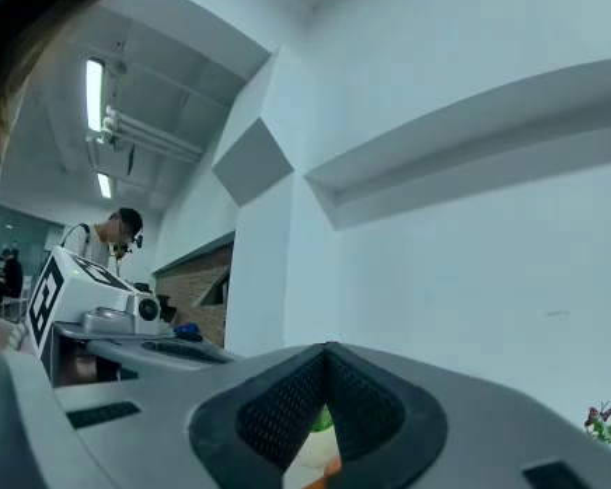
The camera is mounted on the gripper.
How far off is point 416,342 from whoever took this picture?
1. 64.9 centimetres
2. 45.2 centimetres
2.
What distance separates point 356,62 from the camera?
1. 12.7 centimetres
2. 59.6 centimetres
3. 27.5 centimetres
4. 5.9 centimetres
2.
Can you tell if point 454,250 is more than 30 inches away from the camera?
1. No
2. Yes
1.
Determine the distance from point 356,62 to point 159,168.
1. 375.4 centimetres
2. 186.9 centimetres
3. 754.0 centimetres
1.
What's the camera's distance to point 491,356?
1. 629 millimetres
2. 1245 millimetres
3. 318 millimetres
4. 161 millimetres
3.
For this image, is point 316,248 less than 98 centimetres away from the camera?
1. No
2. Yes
2.
